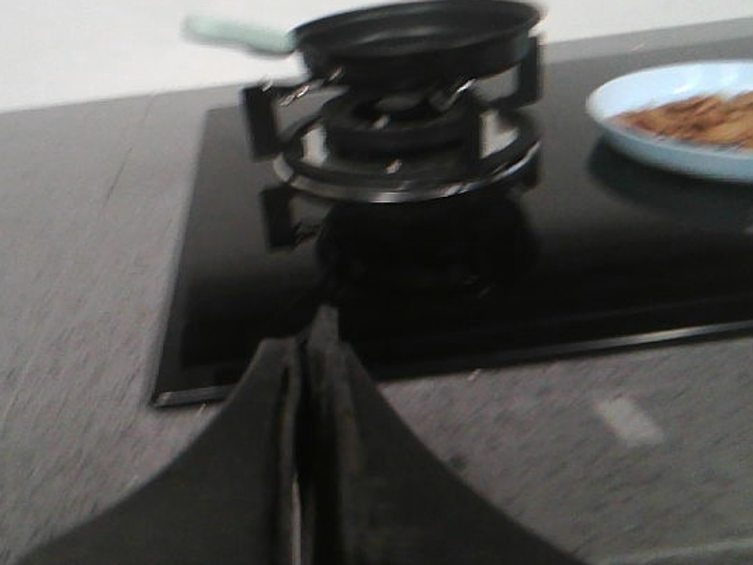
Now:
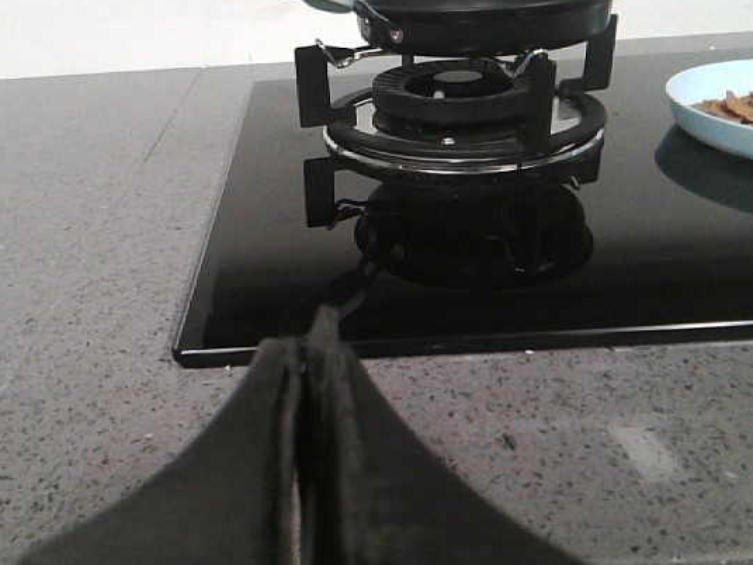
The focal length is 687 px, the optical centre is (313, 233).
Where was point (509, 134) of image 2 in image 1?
[448, 157]
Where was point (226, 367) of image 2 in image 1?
[201, 407]
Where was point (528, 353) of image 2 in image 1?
[469, 373]
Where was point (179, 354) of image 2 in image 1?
[155, 398]
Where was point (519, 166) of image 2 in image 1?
[458, 189]
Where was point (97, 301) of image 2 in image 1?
[73, 350]
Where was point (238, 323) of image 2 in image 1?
[207, 364]
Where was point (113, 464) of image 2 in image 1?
hidden
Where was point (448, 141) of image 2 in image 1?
[392, 169]
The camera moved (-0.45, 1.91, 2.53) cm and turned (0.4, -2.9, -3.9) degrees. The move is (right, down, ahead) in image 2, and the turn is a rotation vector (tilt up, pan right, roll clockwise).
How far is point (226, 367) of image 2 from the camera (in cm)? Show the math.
In image 1: (201, 407)
Lens distortion: small
Corrected for the turn = (201, 407) rotated by (-0.4, 2.9, 3.9) degrees = (225, 404)
Shift in y = 404 − 367 = 37 px
Pixels from centre = 404 − 233 = 171 px
Depth = (focal length × move down − pixels from centre × move ahead) / shift = (687 × 1.91 − 171 × 2.53) / 37 = (1312.17 − 432.63) / 37 = 879.54 / 37 = 23.8 cm
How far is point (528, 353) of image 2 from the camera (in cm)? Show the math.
In image 1: (469, 373)
Lens distortion: small
Corrected for the turn = (469, 373) rotated by (-0.4, 2.9, 3.9) degrees = (496, 391)
Shift in y = 391 − 353 = 38 px
Pixels from centre = 391 − 233 = 158 px
Depth = (focal length × move down − pixels from centre × move ahead) / shift = (687 × 1.91 − 158 × 2.53) / 38 = (1312.17 − 399.74) / 38 = 912.43 / 38 = 24.0 cm
